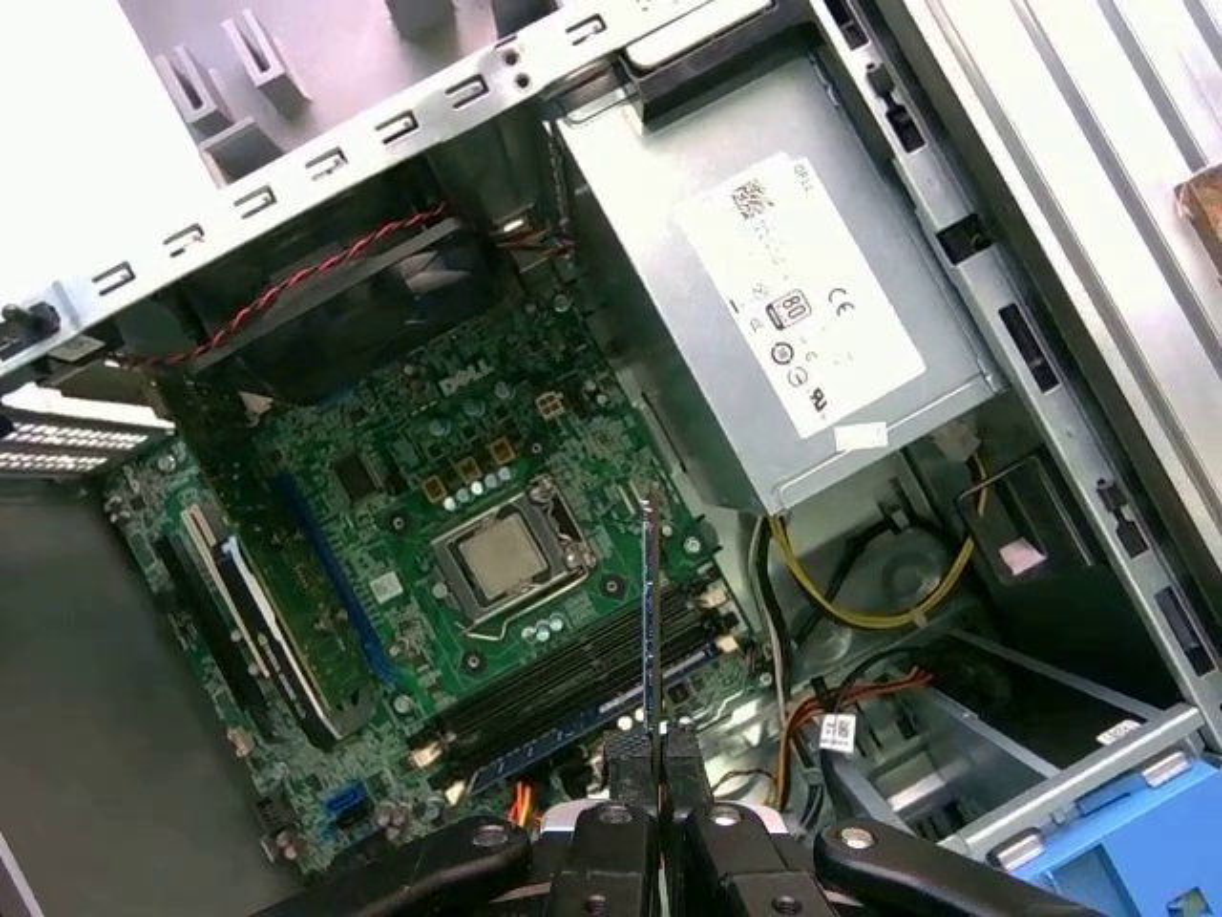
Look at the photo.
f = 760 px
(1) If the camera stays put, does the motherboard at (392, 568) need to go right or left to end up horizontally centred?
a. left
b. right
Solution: b
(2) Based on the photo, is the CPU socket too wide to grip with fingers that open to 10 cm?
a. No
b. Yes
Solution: a
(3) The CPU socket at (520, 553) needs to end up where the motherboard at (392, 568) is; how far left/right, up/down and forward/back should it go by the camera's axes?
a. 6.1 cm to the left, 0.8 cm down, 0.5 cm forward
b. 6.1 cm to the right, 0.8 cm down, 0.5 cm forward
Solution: a
